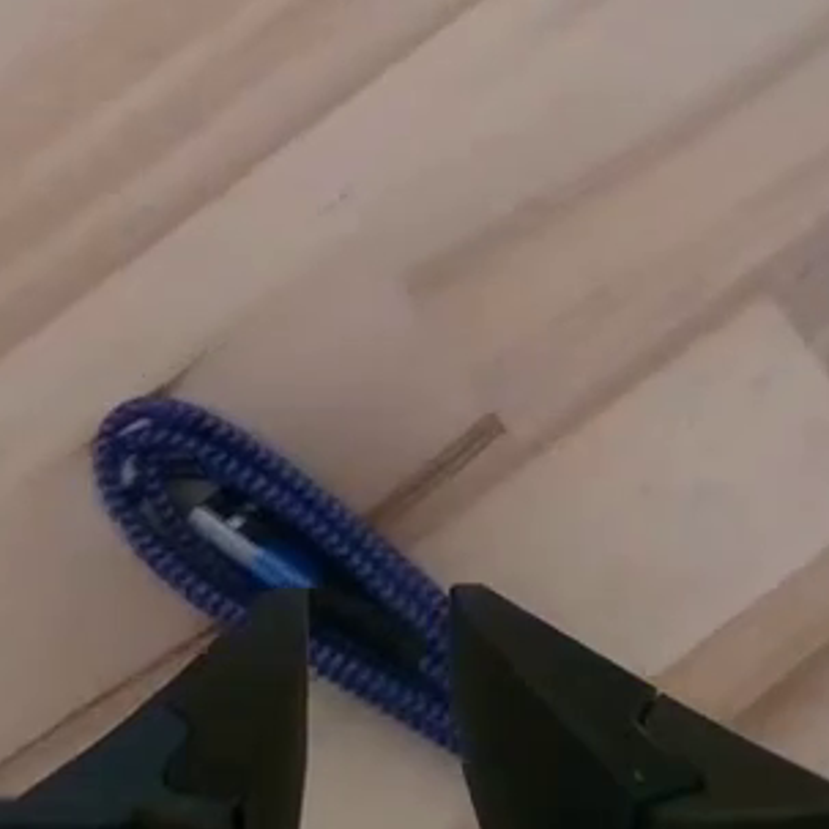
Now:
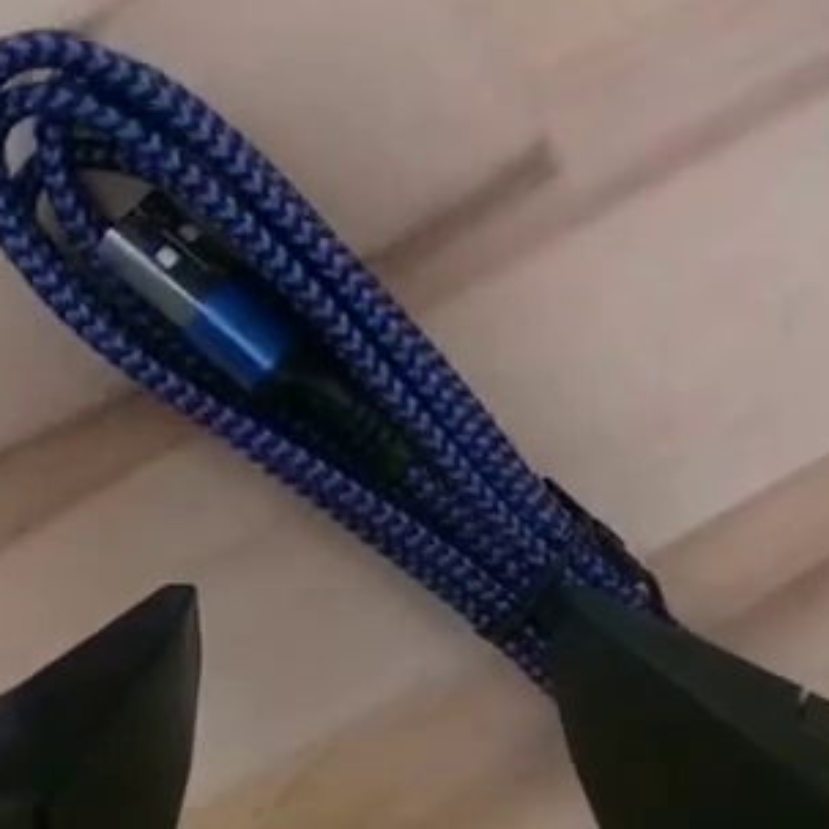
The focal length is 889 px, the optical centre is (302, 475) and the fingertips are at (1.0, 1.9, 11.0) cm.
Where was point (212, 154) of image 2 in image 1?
[258, 458]
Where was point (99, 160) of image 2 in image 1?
[186, 470]
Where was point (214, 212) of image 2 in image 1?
[264, 492]
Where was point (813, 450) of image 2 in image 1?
[742, 599]
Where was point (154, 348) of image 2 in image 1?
[228, 589]
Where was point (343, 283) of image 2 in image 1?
[352, 530]
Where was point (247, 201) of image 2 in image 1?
[284, 484]
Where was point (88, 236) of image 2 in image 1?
[176, 520]
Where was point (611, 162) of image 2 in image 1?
[541, 419]
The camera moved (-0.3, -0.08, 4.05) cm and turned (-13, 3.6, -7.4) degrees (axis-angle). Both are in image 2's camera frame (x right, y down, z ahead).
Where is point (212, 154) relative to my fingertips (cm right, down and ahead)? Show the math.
In image 1: (258, 458)
Lens distortion: small
Without the rotation = (258, 458) rotated by (13, -3.6, 7.4) degrees = (215, 242)
Parallax in y = 242 - 154 = 88 px
Pixels from centre = 242 - 475 = -233 px
Depth = (focal length · move down - pixels from centre · move ahead) / parallax = (889 · (-0.08) - (-233) · 4.05) / 88 = (-71.12 - (-943.65)) / 88 = 872.53 / 88 = 9.9 cm
Right of the camera = (x - centre x) · depth / focal length = (212 - 302) · 9.9 / 889 = -1.0 cm
Down from the camera = (y - centre y) · depth / focal length = (154 - 475) · 9.9 / 889 = -3.6 cm
From the fingertips = (right, down, depth) - fingertips = (-1.0, -3.6, 9.9) - (1.0, 1.9, 11.0) = (-2.0, -5.5, -1.1) cm
Would closing now pinch that exact spot? no
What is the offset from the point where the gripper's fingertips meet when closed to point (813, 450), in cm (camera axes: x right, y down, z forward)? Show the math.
In image 1: (742, 599)
Lens distortion: small
Without the rotation = (742, 599) rotated by (13, -3.6, 7.4) degrees = (664, 446)
Parallax in x = 664 - 813 = -149 px
Pixels from centre = 664 - 302 = 362 px
Depth = (focal length · move right - pixels from centre · move ahead) / parallax = (889 · (-0.3) - 362 · 4.05) / (-149) = (-266.7 - 1466.1) / (-149) = -1732.8 / (-149) = 11.6 cm
Right of the camera = (x - centre x) · depth / focal length = (813 - 302) · 11.6 / 889 = 6.7 cm
Down from the camera = (y - centre y) · depth / focal length = (450 - 475) · 11.6 / 889 = -0.3 cm
From the fingertips = (right, down, depth) - fingertips = (6.7, -0.3, 11.6) - (1.0, 1.9, 11.0) = (5.7, -2.2, 0.6) cm
Would closing now pinch that exact spot? no
